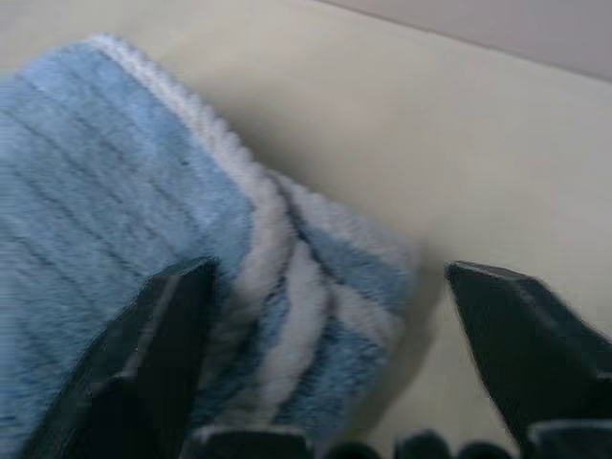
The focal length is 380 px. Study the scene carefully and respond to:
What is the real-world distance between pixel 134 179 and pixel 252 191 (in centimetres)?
3.4

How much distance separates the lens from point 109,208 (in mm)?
100

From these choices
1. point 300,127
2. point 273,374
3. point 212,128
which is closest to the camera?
point 273,374

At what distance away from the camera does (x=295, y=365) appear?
0.083 metres

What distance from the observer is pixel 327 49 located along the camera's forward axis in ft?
0.587

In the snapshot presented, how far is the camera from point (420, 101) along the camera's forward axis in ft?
0.501

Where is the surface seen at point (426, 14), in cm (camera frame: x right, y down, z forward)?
(6.1, -10.5, 18.3)

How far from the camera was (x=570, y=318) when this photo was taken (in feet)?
0.214

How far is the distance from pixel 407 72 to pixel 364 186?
6.5cm

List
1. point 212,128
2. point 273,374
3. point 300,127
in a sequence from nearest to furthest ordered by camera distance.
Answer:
point 273,374, point 212,128, point 300,127

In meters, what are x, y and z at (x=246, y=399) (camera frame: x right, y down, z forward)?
(-0.012, 0.037, 0.082)

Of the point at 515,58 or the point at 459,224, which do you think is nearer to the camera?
the point at 459,224

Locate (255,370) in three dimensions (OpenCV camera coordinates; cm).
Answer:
(-1.0, 3.2, 8.4)

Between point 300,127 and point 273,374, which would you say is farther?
point 300,127

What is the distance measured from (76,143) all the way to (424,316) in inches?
4.32

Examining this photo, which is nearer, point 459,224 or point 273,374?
point 273,374

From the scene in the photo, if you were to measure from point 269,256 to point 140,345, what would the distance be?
4.1 cm

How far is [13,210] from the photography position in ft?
0.324

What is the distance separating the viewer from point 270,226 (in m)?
0.098

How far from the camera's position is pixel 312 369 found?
0.088 meters

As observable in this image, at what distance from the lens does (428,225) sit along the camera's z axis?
12.1 centimetres

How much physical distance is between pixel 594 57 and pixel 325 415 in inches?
6.74
